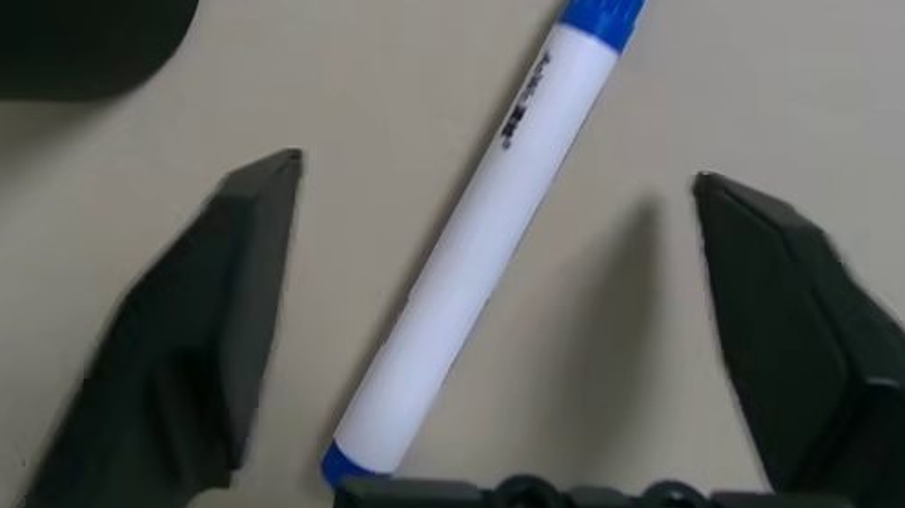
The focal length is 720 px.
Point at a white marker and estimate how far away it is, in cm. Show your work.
Position in the image: (525, 203)
Opposite edges: (475, 167), (539, 202)
Apparent size = sqrt((539 - 475)^2 + (202 - 167)^2) = 73 px
True size: about 1.4 cm
Distance from the camera = focal length * true size / apparent size = 720 * 1.4 / 73 = 13.8 cm
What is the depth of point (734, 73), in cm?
14.2
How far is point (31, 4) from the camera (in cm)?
11.5
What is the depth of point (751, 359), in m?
0.10
